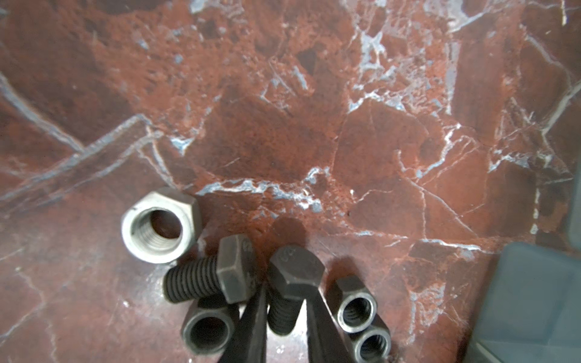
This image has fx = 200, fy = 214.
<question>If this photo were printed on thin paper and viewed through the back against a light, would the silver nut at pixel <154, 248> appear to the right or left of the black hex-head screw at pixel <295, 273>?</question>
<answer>right</answer>
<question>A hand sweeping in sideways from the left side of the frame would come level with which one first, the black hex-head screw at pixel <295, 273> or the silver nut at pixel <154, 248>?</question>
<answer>the silver nut</answer>
